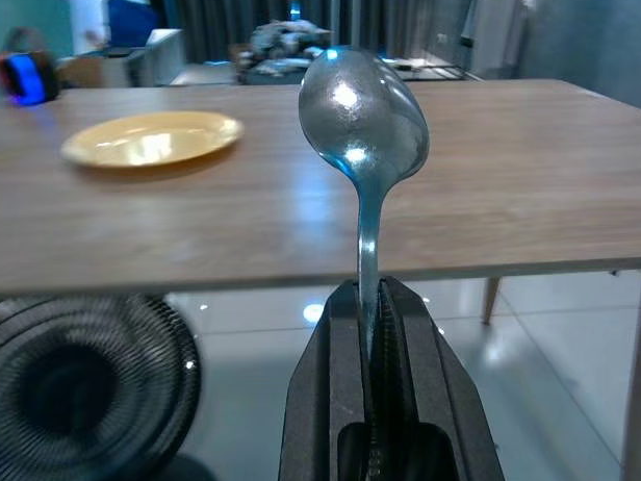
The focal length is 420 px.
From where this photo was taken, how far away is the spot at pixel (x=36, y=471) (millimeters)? Depth: 487 millimeters.
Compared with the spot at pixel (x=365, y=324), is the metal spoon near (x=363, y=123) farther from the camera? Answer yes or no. Yes
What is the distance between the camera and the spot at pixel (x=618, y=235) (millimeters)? About 330 millimeters.
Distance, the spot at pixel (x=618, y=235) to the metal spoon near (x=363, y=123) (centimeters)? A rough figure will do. approx 30 centimeters
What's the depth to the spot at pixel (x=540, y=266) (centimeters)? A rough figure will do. 30 centimeters.
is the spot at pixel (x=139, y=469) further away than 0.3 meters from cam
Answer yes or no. Yes
